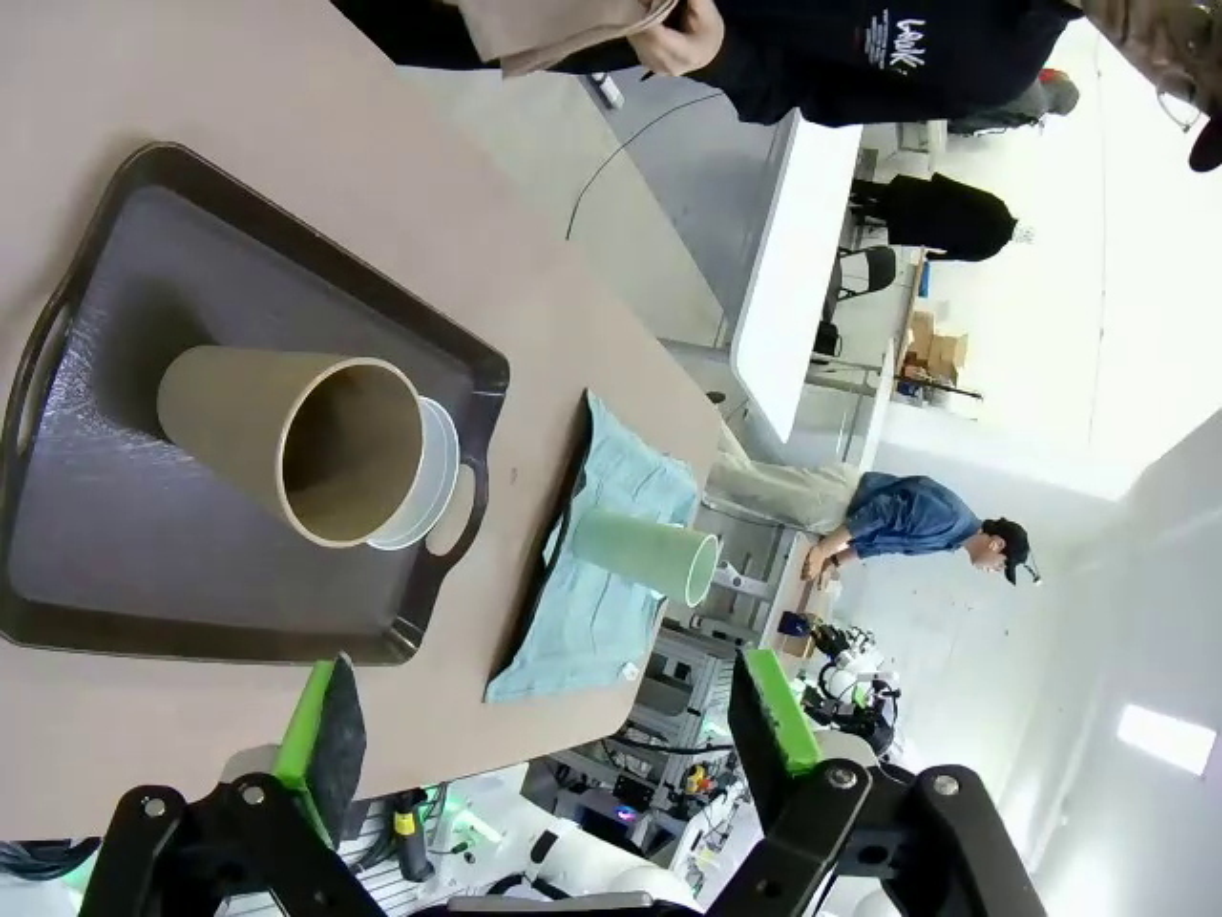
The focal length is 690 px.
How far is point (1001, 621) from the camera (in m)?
4.215
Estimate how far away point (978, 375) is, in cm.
436.1
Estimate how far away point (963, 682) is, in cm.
435.0
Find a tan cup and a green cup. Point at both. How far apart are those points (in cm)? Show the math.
Tan cup: at (316, 434), depth ≈ 37.3 cm
Green cup: at (669, 558), depth ≈ 76.4 cm
Difference across the image ≈ 26.7 cm
Depth difference = 76.4 − 37.3 = 39.1 cm
Distance = √(difference across the image² + depth difference²) = √(26.7² + 39.1²) = 47.3 cm
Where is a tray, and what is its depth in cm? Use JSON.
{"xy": [134, 554], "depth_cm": 36.4}
